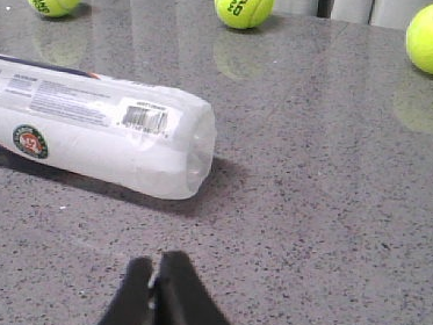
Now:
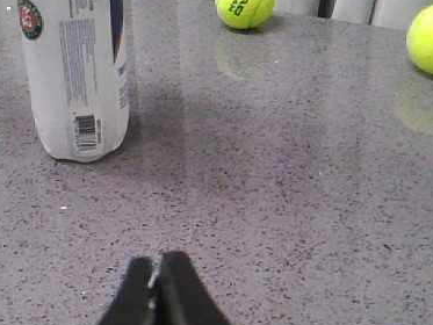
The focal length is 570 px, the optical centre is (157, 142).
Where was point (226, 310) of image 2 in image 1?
[225, 309]
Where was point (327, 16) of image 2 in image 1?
[327, 16]
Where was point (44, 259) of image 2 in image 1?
[43, 258]
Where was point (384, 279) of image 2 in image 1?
[382, 278]
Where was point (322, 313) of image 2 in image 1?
[320, 312]
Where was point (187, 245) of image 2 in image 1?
[186, 244]
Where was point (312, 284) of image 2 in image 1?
[311, 283]
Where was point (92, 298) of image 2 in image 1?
[91, 298]
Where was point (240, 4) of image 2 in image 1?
[239, 3]
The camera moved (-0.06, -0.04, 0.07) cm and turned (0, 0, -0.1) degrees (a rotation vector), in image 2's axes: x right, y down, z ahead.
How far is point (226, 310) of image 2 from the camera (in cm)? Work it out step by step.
Match in image 1: (225, 309)
Lens distortion: small
Without the rotation = (225, 309) rotated by (0, 0, 0.1) degrees = (225, 309)
Shift in x = 225 - 226 = -1 px, too small to triangulate
Depth by eye ≈ 31.6 cm
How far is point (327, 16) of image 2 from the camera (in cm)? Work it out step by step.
Match in image 1: (327, 16)
Lens distortion: small
Without the rotation = (327, 16) rotated by (0, 0, 0.1) degrees = (327, 16)
Shift in x = 327 - 327 = 0 px, too small to triangulate
Depth by eye ≈ 69.3 cm
